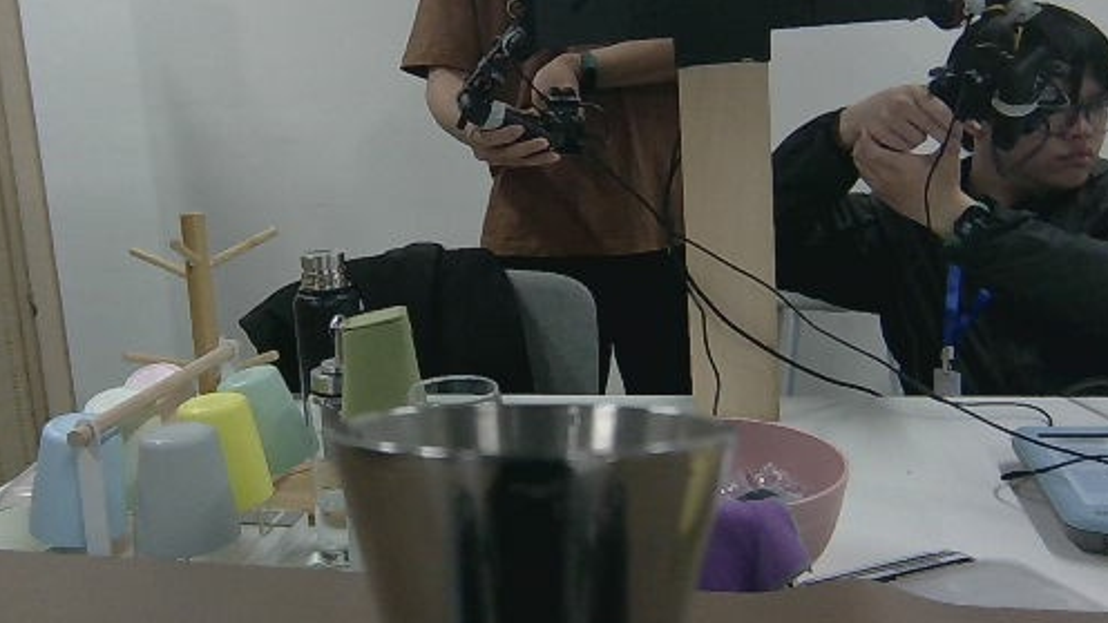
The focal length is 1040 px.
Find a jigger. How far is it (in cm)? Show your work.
Location: (535, 532)
Edges: (374, 593), (689, 593)
Apparent span = 689 - 374 = 315 px
True span ~ 4.2 cm
Depth = focal length * true span / apparent span = 1040 * 4.2 / 315 = 13.9 cm
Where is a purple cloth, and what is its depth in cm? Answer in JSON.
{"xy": [758, 550], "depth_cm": 68.5}
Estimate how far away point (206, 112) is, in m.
2.671
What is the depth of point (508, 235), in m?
1.688
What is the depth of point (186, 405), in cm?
82.5
